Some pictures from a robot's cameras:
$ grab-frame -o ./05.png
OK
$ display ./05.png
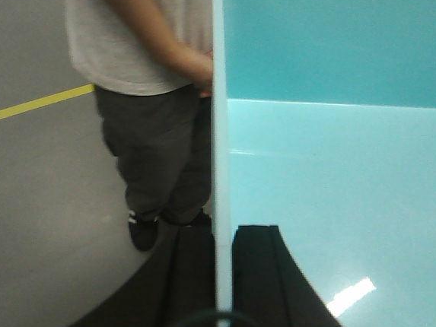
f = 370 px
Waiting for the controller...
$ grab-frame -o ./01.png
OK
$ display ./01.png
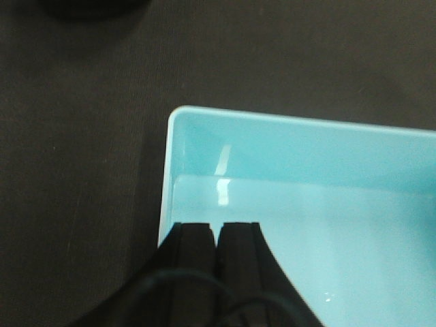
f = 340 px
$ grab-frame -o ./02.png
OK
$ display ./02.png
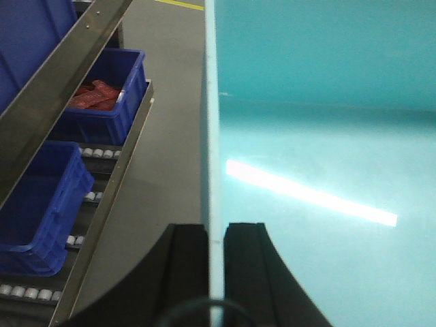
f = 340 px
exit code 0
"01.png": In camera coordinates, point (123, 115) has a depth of 14 inches.
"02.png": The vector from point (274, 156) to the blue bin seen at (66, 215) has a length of 34 inches.
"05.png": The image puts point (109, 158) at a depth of 58 inches.
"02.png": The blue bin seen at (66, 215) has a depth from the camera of 37 inches.
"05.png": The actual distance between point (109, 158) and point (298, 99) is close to 52 inches.
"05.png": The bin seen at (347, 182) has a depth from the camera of 9 inches.
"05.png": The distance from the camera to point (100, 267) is 50 inches.
